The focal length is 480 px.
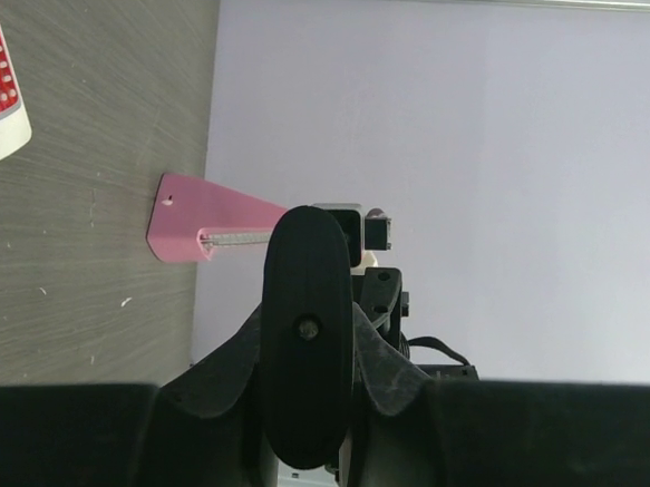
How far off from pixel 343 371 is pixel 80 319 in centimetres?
46.5

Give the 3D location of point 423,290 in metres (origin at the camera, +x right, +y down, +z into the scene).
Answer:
(0.177, 0.085, 0.876)

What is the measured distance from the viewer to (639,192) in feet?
2.85

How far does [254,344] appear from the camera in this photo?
0.325ft

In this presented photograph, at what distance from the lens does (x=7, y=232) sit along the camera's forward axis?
35.7cm

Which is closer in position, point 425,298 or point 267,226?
point 267,226

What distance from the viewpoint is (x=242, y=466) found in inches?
2.46

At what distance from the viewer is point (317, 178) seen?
88.2 cm

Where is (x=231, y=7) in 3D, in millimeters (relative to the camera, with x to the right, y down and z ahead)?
(-175, -442, 892)

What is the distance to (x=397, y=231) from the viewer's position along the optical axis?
879 mm

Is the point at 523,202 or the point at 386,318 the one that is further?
the point at 523,202

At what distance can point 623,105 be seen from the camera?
2.859 feet

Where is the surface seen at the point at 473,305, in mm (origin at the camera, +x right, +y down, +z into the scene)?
(267, 113, 874)

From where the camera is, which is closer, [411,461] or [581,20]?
[411,461]

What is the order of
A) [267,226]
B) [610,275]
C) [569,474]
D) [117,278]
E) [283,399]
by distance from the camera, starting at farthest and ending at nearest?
[610,275], [267,226], [117,278], [283,399], [569,474]

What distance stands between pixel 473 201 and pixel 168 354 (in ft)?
1.91

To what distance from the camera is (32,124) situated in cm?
37.6

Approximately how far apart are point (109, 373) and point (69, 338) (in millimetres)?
107

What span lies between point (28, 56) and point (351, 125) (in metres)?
0.59

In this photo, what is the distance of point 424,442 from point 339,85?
2.963 feet

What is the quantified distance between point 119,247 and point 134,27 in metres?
0.25

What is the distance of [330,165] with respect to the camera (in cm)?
88.2

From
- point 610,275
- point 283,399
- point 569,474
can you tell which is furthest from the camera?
point 610,275
